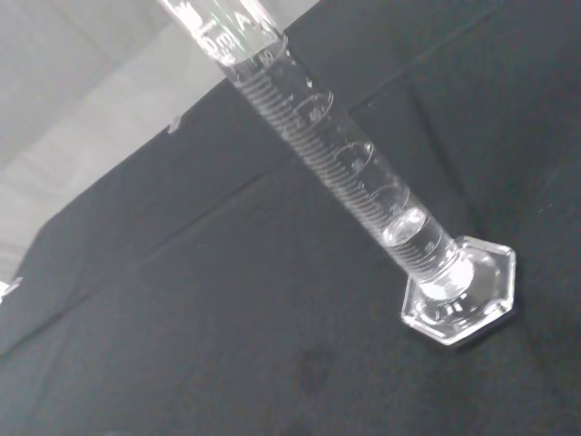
Input: Estimate how far the surface at (303, 91) lies from the cylinder at (363, 191) in the physical scene. Answer in a sentence.
Output: The segment joining the cylinder at (363, 191) and the surface at (303, 91) has a length of 2.0 inches.
Input: So how far away from us is the surface at (339, 185) in this picture? Answer in a sentence.
Output: The estimated depth of the surface at (339, 185) from the camera is 9.2 inches.
Input: How far is the surface at (201, 36) located from the surface at (281, 100)? Reply in plain English.
Output: Straight-line distance, the surface at (201, 36) to the surface at (281, 100): 1.4 inches.
Input: Please compare the cylinder at (363, 191) and the surface at (58, 86) and say which is nearer to the camera. Answer in a sentence.
Output: In this photo, of the cylinder at (363, 191) and the surface at (58, 86), the one closer to the camera is the cylinder at (363, 191).
